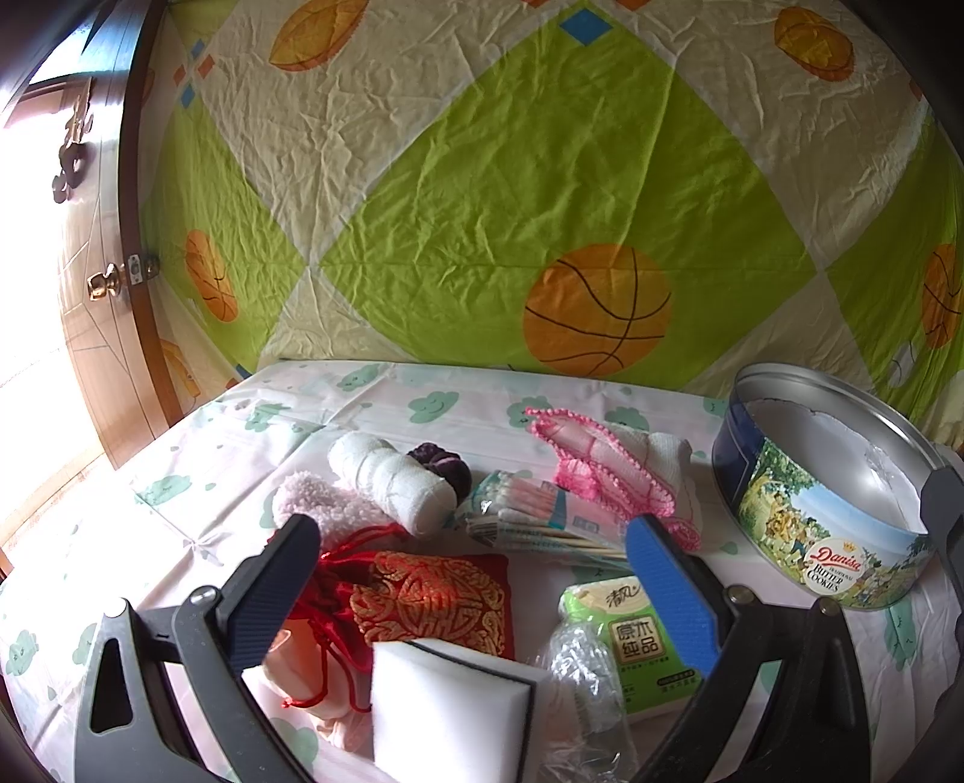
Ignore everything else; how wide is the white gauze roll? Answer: A gripper closing on the white gauze roll needs an opening of about 31mm.
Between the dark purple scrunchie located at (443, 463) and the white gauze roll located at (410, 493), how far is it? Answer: From the white gauze roll located at (410, 493) to the dark purple scrunchie located at (443, 463) it is 56mm.
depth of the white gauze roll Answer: Seen from the camera, the white gauze roll lies at a depth of 175mm.
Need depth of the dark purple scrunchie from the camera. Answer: Looking through the camera, the dark purple scrunchie is about 229mm away.
